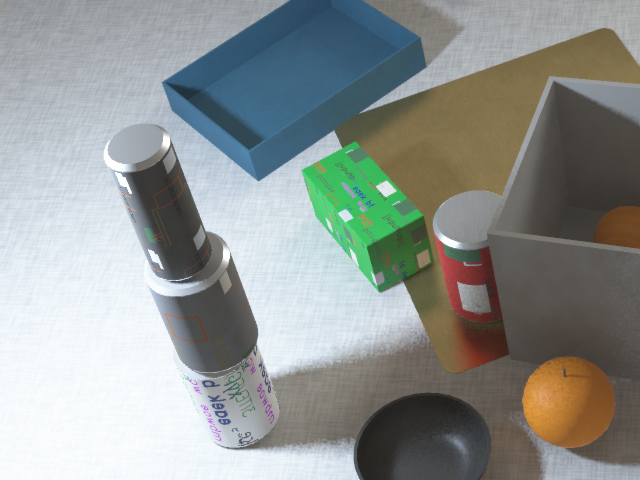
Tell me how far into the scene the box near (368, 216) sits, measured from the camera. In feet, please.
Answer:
4.8 feet
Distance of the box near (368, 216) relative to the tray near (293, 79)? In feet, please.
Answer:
1.1 feet
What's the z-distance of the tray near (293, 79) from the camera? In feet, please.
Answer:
5.7 feet
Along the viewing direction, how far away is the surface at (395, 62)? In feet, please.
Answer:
5.5 feet
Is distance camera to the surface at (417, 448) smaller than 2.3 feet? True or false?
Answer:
false
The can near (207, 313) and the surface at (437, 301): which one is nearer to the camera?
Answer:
the can near (207, 313)
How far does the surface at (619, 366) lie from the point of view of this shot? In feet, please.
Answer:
4.4 feet
